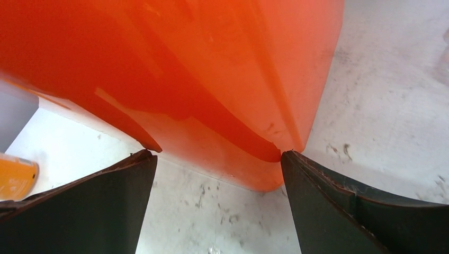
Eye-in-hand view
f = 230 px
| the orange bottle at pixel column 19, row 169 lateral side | left |
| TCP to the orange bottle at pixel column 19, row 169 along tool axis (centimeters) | 8.5 |
